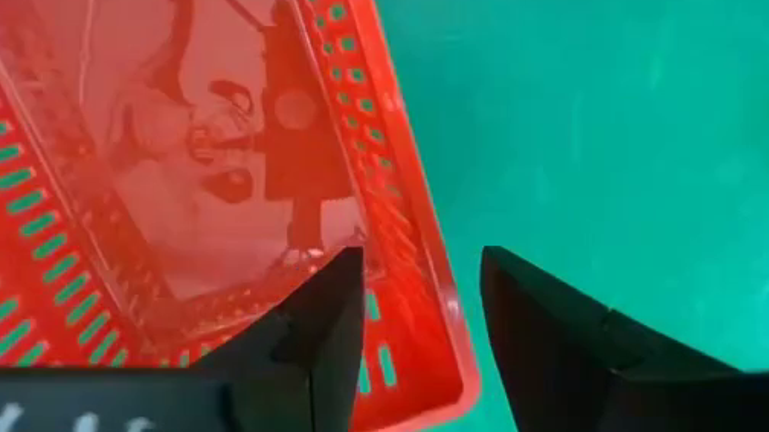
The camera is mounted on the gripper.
How much lateral travel brings the tool tip in line with the red basket located at [28, 283]?

10.3 cm to the left.

Tell me the up/down offset of the red basket located at [28, 283] relative to the end effector's line of sight in the wrist image.

1.6 cm down.

How much more forward travel do the fingers need to be level with the red basket located at [28, 283]?

1.7 cm.

